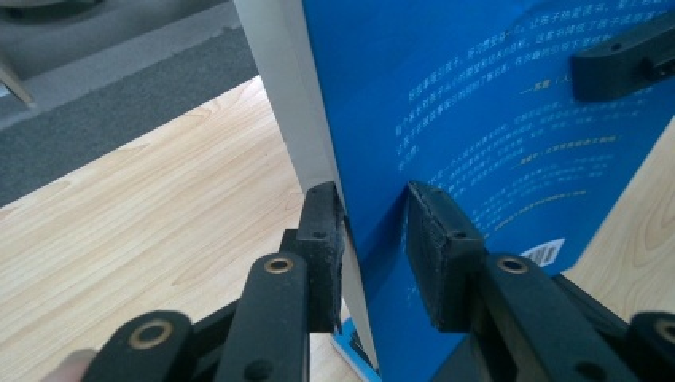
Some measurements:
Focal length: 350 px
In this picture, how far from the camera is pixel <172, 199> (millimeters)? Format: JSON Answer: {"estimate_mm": 358}
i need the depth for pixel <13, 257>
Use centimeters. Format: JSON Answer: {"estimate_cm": 32.0}
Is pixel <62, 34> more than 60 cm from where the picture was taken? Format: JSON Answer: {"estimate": true}
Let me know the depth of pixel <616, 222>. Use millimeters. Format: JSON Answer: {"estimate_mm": 367}
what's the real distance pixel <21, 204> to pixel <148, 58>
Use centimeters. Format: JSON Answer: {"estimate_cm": 120.5}
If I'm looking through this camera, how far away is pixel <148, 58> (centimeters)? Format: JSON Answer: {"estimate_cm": 134.3}
